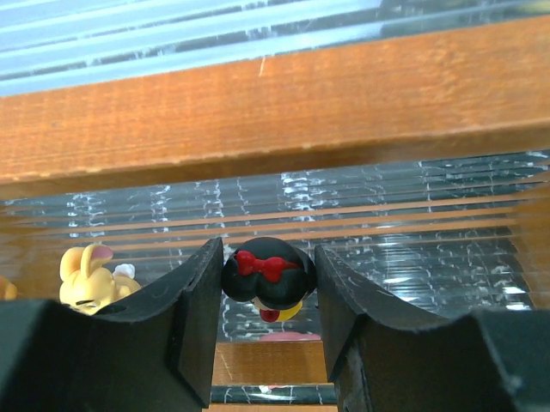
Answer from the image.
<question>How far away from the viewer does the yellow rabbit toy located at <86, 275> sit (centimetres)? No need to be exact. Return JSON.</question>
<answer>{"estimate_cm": 15}</answer>
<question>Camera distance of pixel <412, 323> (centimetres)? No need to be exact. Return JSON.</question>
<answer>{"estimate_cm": 6}</answer>
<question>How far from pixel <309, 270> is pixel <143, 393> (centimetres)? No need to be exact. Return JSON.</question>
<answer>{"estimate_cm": 8}</answer>
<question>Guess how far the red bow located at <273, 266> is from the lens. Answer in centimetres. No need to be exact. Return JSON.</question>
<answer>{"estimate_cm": 13}</answer>
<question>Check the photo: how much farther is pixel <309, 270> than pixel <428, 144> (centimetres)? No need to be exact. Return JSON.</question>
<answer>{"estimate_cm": 8}</answer>
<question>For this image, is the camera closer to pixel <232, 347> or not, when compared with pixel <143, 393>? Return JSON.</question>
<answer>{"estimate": false}</answer>
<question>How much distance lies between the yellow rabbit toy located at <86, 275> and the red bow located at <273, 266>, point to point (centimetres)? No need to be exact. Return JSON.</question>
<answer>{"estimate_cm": 9}</answer>
